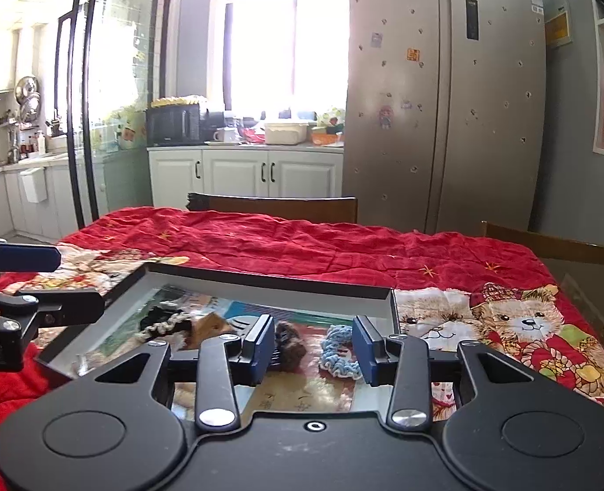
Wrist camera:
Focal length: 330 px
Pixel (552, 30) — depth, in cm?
92.5 centimeters

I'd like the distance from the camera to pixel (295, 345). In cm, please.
27.6 centimeters

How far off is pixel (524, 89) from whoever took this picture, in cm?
105.9 centimeters

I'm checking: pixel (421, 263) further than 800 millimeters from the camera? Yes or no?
no

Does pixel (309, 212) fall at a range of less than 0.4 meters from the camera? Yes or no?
no

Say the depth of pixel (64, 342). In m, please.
0.257 meters

